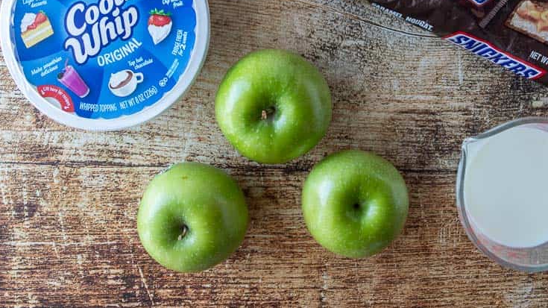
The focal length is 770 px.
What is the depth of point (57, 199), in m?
0.59
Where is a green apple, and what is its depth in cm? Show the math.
Location: (274, 106)
Opposite edges: (215, 107), (332, 104)
Size in pixels = √((332 − 215)² + (107 − 104)²) = 117 px
True size ≈ 8.2 cm
Distance = focal length × true size / size in pixels = 770 × 8.2 / 117 = 54.0 cm
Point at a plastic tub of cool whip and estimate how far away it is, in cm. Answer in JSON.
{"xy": [104, 26], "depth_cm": 54.3}
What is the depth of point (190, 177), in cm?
55.1
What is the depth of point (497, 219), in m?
0.56
